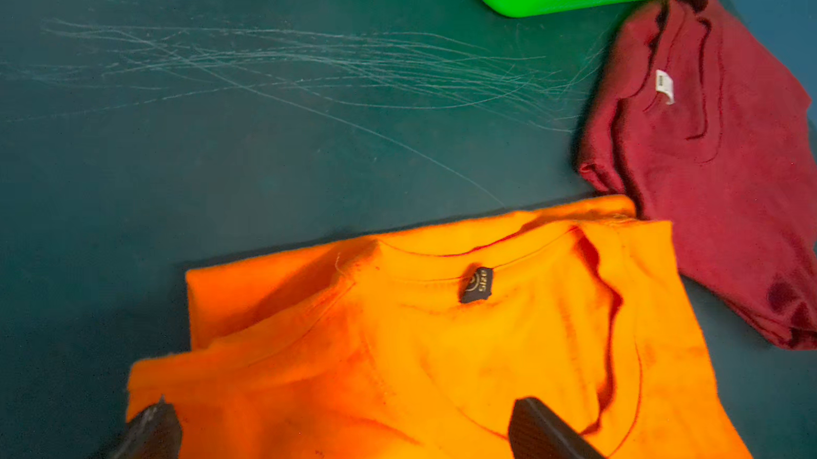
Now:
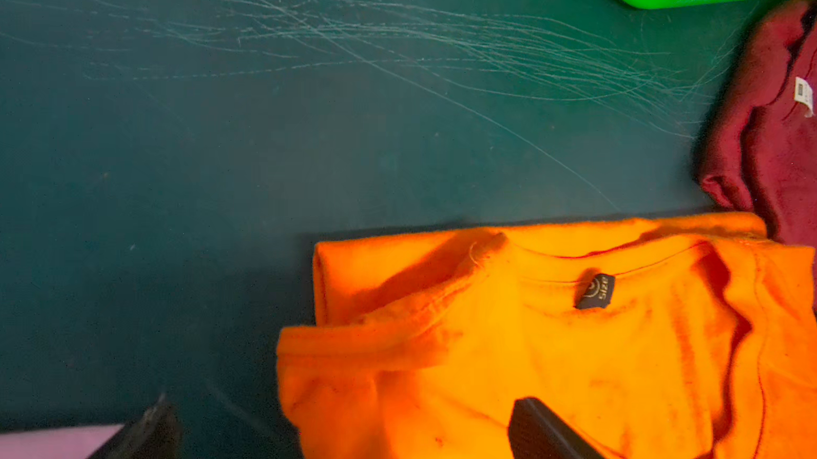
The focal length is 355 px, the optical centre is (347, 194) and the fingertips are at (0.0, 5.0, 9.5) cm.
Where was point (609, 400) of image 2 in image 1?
[498, 386]
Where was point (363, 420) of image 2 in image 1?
[230, 444]
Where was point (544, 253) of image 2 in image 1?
[428, 254]
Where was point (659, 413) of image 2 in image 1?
[547, 392]
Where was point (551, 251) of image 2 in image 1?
[435, 251]
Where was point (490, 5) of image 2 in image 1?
[369, 25]
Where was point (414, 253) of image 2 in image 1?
[290, 270]
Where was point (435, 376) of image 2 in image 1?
[308, 388]
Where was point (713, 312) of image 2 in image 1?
[593, 289]
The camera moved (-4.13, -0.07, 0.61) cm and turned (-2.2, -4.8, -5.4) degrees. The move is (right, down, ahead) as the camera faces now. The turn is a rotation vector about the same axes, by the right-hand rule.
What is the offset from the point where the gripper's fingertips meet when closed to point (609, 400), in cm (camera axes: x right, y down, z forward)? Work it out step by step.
Same point in image 1: (498, 386)
Lens distortion: small
Corrected for the turn = (498, 386) rotated by (2.2, 4.8, 5.4) degrees = (512, 390)
Parallax in x = 512 − 609 = -97 px
Pixels from centre = 512 − 347 = 165 px
Depth = (focal length × move right − pixels from centre × move ahead) / parallax = (355 × (-4.13) − 165 × 0.61) / (-97) = (-1466.15 − 100.65) / (-97) = -1566.8 / (-97) = 16.2 cm
Right of the camera ≈ 12.0 cm
Down from the camera ≈ 8.8 cm
Offset = (right, down, depth) − fingertips = (12.0, 8.8, 16.2) − (0.0, 5.0, 9.5) = (12.0, 3.8, 6.7) cm
Between the fingers? no
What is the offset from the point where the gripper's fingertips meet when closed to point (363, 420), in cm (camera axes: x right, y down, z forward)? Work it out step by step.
Same point in image 1: (230, 444)
Lens distortion: small
Corrected for the turn = (230, 444) rotated by (2.2, 4.8, 5.4) degrees = (244, 408)
Parallax in x = 244 − 363 = -119 px
Pixels from centre = 244 − 347 = -103 px
Depth = (focal length × move right − pixels from centre × move ahead) / parallax = (355 × (-4.13) − (-103) × 0.61) / (-119) = (-1466.15 − (-62.83)) / (-119) = -1403.32 / (-119) = 11.8 cm
Right of the camera ≈ 0.5 cm
Down from the camera ≈ 7.0 cm
Offset = (right, down, depth) − fingertips = (0.5, 7.0, 11.8) − (0.0, 5.0, 9.5) = (0.5, 2.0, 2.3) cm
Between the fingers? no
